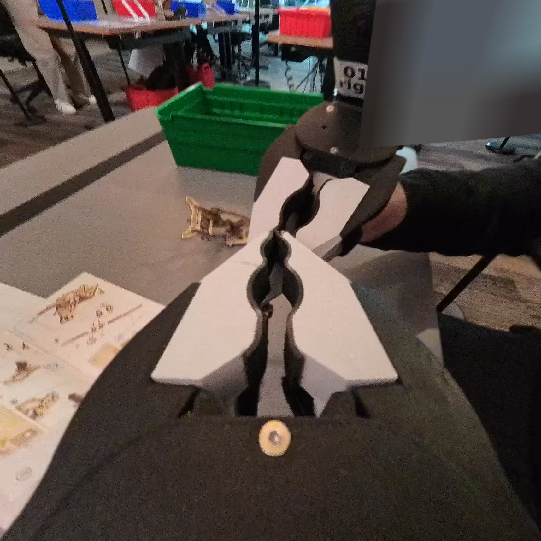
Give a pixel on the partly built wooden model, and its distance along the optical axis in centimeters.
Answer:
[216, 221], 34.3 centimeters

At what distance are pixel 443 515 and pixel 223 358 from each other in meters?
0.051

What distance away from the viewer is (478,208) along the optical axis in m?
0.249

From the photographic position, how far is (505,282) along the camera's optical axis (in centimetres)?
123.4

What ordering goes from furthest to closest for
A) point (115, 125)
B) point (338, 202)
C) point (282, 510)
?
point (115, 125) > point (338, 202) > point (282, 510)

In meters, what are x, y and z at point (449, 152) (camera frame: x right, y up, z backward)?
(1.665, 1.105, -2.275)

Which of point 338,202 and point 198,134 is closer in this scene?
point 338,202

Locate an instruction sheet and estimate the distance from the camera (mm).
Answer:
(39,368), 226 mm

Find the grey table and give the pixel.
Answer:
[104, 227]

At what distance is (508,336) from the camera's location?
29.4 cm

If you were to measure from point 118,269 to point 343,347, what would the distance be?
0.330m

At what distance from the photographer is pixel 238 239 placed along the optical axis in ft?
1.183

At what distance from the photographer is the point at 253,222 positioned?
0.157m

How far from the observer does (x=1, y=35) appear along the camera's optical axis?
7.136 ft

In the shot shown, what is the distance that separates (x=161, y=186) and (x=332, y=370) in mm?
479

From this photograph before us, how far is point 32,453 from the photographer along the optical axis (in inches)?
6.41

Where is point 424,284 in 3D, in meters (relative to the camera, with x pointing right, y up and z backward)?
(0.198, -0.017, -0.321)

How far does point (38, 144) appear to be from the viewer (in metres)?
2.043

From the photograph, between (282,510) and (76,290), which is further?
(76,290)

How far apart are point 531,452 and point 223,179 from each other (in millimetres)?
520

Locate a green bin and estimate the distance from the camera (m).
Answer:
(236, 129), 0.420 m
